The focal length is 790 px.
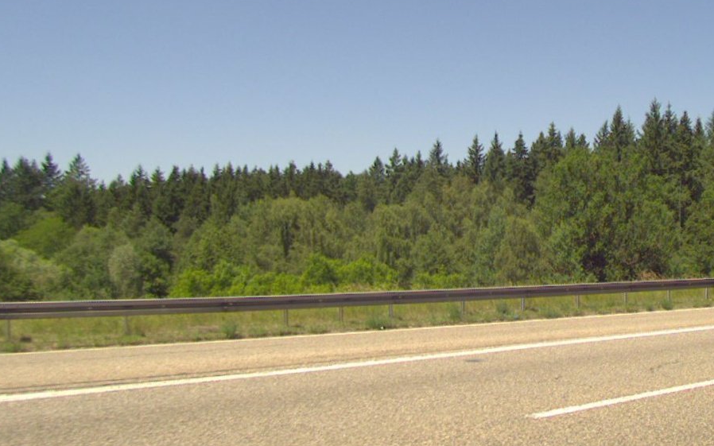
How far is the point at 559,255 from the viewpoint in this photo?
74.2 meters

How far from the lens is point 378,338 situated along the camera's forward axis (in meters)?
14.2

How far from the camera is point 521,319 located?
18.4m

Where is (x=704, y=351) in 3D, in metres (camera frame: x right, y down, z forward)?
(4.99, 1.78, 10.78)

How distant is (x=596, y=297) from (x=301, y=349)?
12888 mm

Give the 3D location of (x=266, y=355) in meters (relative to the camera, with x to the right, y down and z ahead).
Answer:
(-1.25, 1.83, 11.49)

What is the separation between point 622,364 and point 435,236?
66687 millimetres

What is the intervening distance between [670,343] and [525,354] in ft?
9.08

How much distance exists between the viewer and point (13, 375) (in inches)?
393

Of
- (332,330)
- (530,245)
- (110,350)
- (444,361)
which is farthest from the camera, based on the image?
(530,245)

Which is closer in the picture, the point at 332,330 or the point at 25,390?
the point at 25,390

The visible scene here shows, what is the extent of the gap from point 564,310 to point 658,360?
1025 centimetres

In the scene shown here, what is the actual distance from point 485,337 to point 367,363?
3861 mm

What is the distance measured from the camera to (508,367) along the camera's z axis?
9.54 meters

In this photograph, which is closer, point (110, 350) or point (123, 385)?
point (123, 385)

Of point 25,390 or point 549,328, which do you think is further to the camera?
point 549,328

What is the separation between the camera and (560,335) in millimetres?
13279

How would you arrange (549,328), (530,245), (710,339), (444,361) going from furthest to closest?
(530,245), (549,328), (710,339), (444,361)

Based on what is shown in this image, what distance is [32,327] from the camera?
16.3 m

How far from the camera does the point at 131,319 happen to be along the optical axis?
1681cm

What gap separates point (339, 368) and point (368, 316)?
7.99 m

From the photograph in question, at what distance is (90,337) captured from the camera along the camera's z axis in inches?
625

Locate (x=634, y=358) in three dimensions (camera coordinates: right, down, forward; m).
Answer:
(3.79, 1.78, 10.33)
